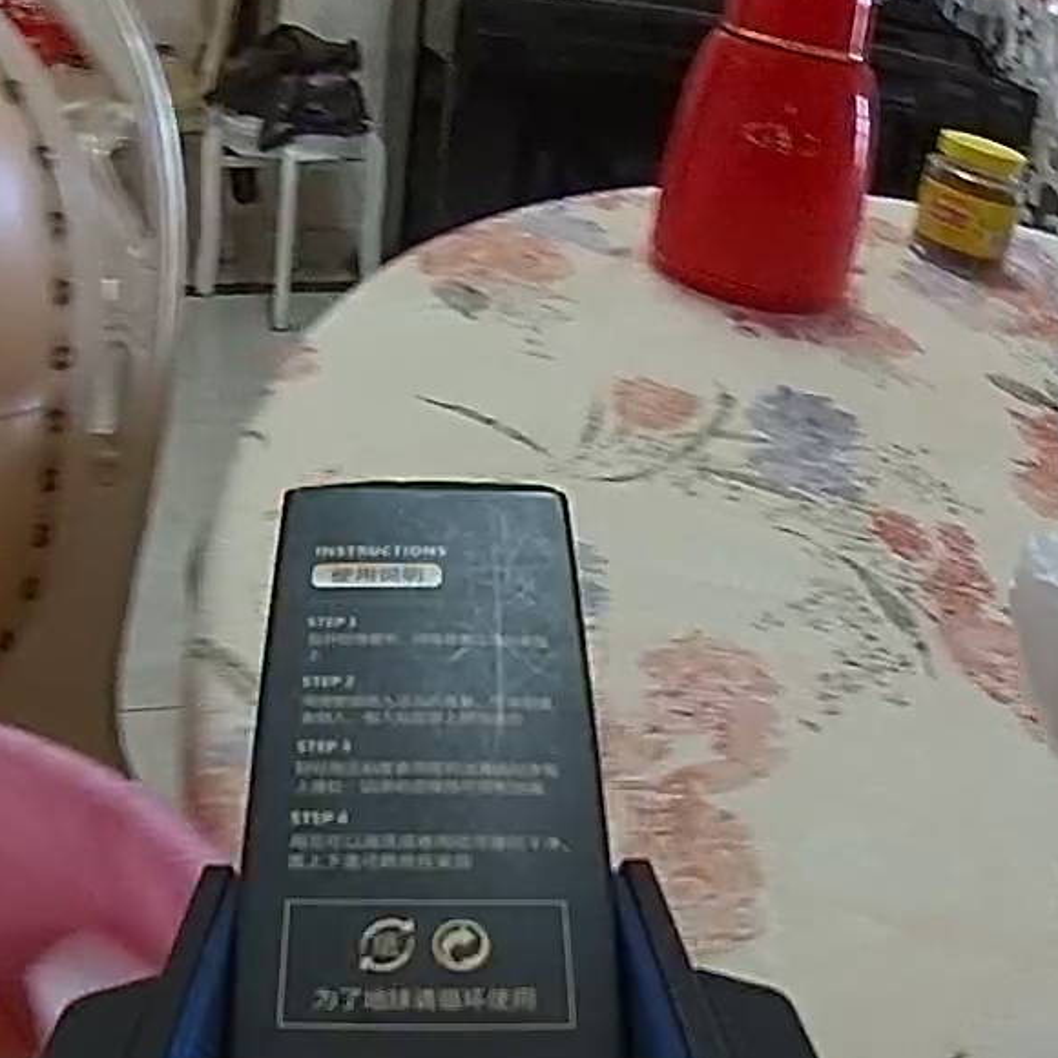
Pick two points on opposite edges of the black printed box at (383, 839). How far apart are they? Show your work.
Actual size ≈ 3.8 cm
Edge pixels: (242, 847), (608, 828)
Size in the image = sqrt((608 - 242)^2 + (847 - 828)^2) = 366 px
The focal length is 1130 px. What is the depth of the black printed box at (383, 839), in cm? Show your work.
Depth = focal length * actual size / size in the image = 1130 * 3.8 / 366 = 11.7 cm
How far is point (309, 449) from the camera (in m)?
0.472
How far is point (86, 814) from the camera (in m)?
0.254
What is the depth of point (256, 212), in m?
2.515
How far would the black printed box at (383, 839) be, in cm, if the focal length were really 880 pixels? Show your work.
Depth = focal length * actual size / size in the image = 880 * 3.8 / 366 = 9.1 cm
